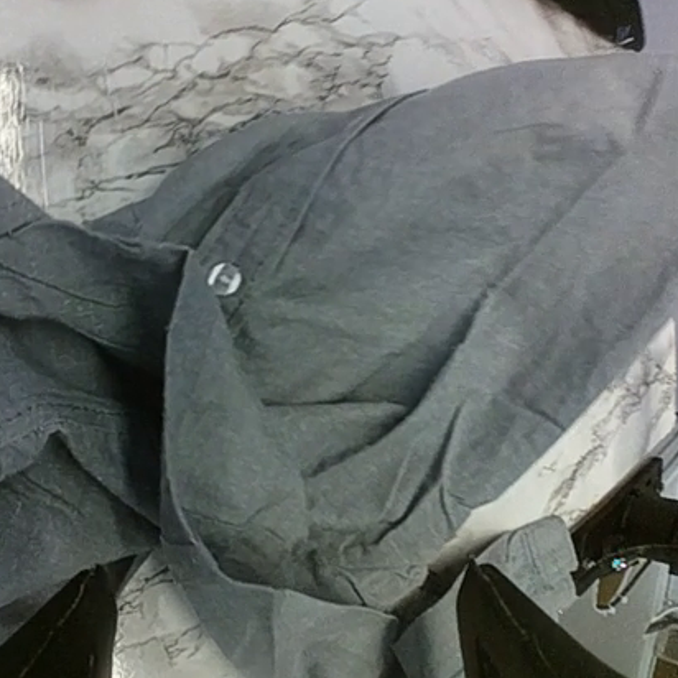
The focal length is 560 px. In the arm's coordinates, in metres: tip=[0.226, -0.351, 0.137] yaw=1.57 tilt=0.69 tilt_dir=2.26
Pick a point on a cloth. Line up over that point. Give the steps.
Cloth: at (269, 376)
Spot straight below the gripper: (122, 464)
Error right in the image ≈ 0.060 m
Error up in the image ≈ 0.027 m
Image right, in the arm's axes = (cos(yaw), sin(yaw)) = (cos(1.57), sin(1.57)) = (0.001, 1.000)
Image up, in the arm's axes = (-sin(yaw), cos(yaw)) = (-1.000, 0.001)
Move = error right × image right + error up × image up = 0.060 × (0.001, 1.000) + 0.027 × (-1.000, 0.001) = (-0.027, 0.060) m
New position = tip + move = (0.226, -0.351) + (-0.027, 0.060) = (0.199, -0.291) m
Length of the move = √((-0.027)² + 0.060²) = 0.066 m
Lined up already (within 0.02 m)? 0.066 ≥ 0.02, so no
